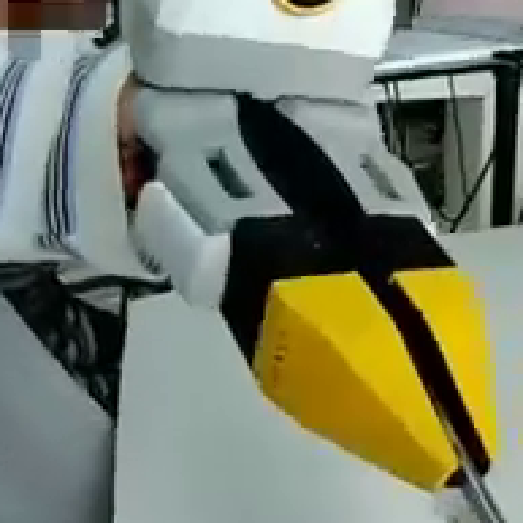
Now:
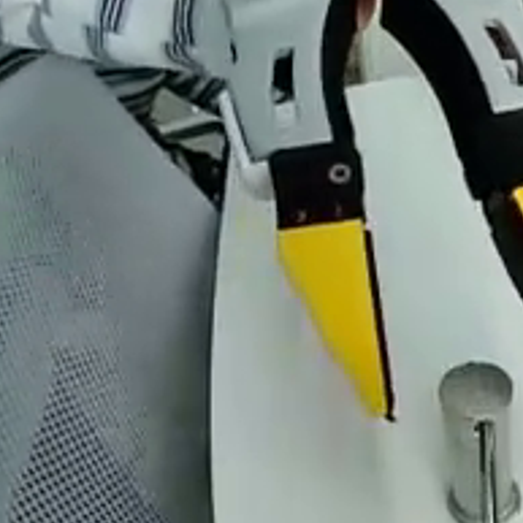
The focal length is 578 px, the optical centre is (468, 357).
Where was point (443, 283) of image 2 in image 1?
out of view
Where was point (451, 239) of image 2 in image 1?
[337, 475]
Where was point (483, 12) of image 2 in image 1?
moved
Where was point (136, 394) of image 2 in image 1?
out of view
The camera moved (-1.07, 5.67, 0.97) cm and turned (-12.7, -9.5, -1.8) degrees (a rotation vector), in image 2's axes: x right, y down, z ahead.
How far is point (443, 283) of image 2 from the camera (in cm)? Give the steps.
In image 1: out of view, so can't triangulate
Depth by eye ≈ 28.2 cm
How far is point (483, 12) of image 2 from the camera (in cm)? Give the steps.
In image 1: it moved, so can't triangulate
Depth by eye ≈ 14.4 cm
